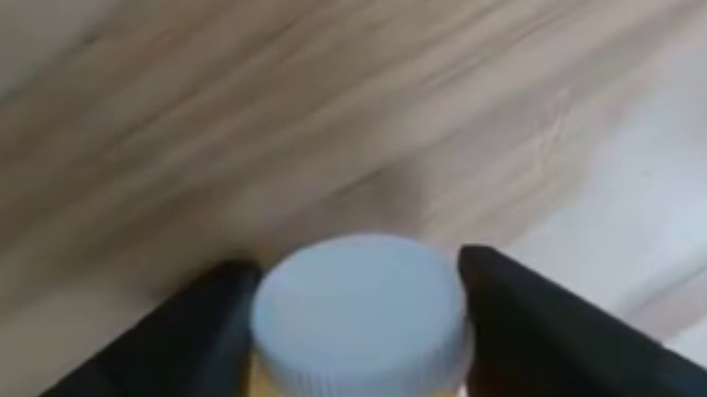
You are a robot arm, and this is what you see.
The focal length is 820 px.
Please verify whether the lens is less than 0.3 m from the surface at (x=668, y=119). Answer yes or no.
Yes

The surface at (x=305, y=368) — depth, in metres?
0.087 m

the surface at (x=247, y=96) further than 0.059 m from cam
Answer yes or no.
Yes

How far does the surface at (x=154, y=81) lie from the point of view of this shot, in metres?
0.080 m

Please report the distance between the lens and the surface at (x=403, y=305). In metres, please.
0.092 m

